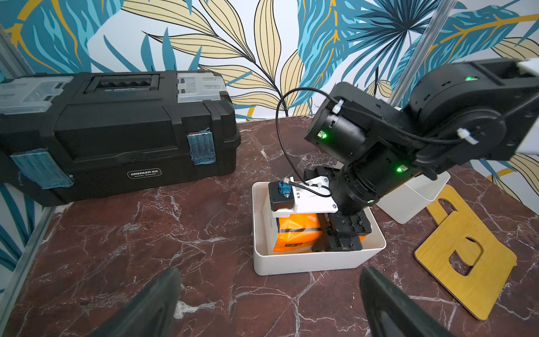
**Question:** Sideways, where's the orange plastic-wrapped tissue pack seen at (295, 234) compared to the fingertips? Round it.
**Answer:** right 4 centimetres

**Question:** How far must you still advance to be level with the orange plastic-wrapped tissue pack seen at (295, 234)? Round it.
**Answer:** 14 centimetres

**Question:** What's the remaining forward stroke to the white plastic tissue box seen at (291, 263)? Round it.
**Answer:** 14 centimetres

**Question:** Relative to my gripper, is the white plastic tissue box seen at (291, 263) on the left or the right?
**Answer:** right

